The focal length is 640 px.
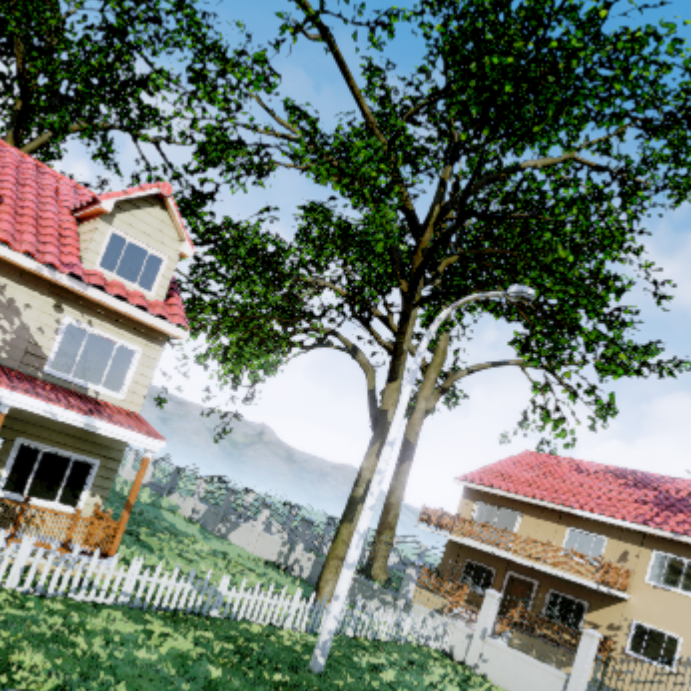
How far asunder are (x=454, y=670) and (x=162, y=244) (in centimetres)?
1419

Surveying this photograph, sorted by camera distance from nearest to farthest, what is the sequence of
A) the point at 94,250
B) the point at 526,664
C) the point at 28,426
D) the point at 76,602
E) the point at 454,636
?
1. the point at 76,602
2. the point at 28,426
3. the point at 94,250
4. the point at 526,664
5. the point at 454,636

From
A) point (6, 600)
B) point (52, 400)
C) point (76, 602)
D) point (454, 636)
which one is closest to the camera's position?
point (6, 600)

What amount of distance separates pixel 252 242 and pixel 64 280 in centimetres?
1636

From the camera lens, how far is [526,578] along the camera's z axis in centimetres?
2903

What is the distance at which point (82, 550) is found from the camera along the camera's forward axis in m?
13.8

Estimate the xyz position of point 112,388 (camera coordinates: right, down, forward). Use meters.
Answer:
(-5.79, 1.19, 16.06)

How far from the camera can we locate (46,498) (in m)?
15.1

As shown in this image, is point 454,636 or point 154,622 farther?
point 454,636

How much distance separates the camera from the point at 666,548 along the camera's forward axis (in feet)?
83.0

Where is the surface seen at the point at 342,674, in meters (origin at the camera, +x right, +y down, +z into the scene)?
(-0.06, 7.15, 12.97)

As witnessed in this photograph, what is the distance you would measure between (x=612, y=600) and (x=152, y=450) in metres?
21.2

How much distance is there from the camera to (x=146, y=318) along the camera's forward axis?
1605cm

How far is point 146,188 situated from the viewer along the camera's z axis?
53.4ft

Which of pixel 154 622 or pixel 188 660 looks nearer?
pixel 188 660

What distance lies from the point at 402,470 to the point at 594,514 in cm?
1077

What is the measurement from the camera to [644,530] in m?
25.7

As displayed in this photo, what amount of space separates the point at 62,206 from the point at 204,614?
11104 millimetres

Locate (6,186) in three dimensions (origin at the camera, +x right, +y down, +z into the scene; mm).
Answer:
(-8037, -3619, 16023)

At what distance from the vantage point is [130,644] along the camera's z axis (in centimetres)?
1064

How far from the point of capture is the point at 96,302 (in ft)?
51.8

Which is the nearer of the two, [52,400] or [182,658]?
[182,658]

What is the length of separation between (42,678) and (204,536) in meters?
20.6
